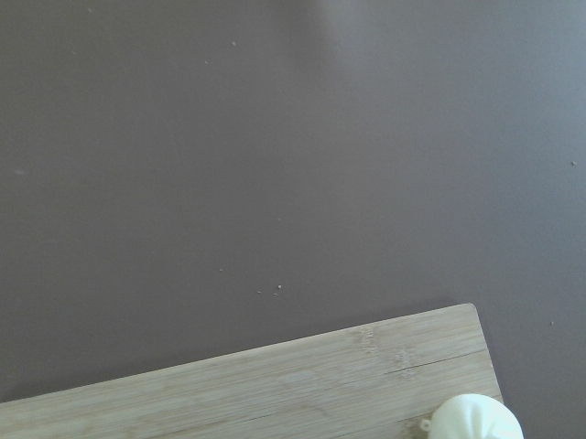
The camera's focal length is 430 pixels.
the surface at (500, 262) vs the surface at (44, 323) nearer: The surface at (44, 323)
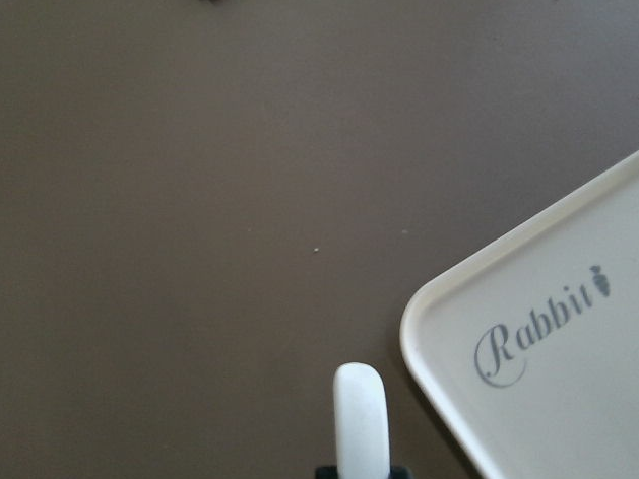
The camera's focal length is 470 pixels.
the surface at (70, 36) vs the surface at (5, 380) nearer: The surface at (5, 380)
